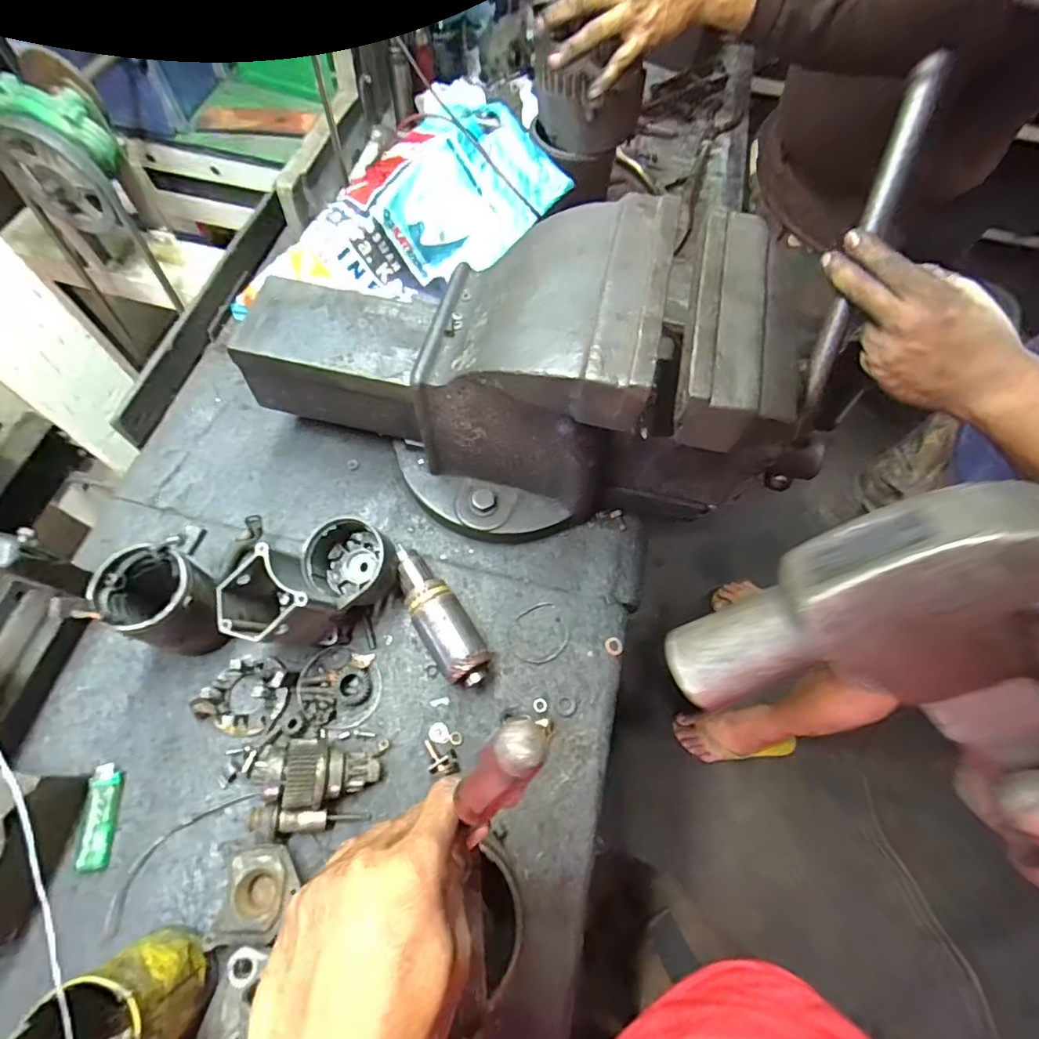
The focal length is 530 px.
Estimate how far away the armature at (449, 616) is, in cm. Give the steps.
Edges: (396, 548), (478, 684)
Actual span ≈ 15.7 cm
Apparent span = √((478 − 396)² + (684 − 548)²) = 159 px
Depth = focal length × actual span ÷ apparent span = 530 × 15.7 ÷ 159 = 52.3 cm
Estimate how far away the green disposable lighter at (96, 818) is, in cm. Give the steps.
Edges: (110, 763), (88, 874)
Actual span ≈ 9.7 cm
Apparent span = √((110 − 88)² + (874 − 763)²) = 113 px
Depth = focal length × actual span ÷ apparent span = 530 × 9.7 ÷ 113 = 45.5 cm
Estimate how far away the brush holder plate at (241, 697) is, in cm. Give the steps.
Edges: (191, 699), (289, 699)
Actual span ≈ 9.0 cm
Apparent span = 289 − 191 = 98 px
Depth = focal length × actual span ÷ apparent span = 530 × 9.0 ÷ 98 = 48.7 cm
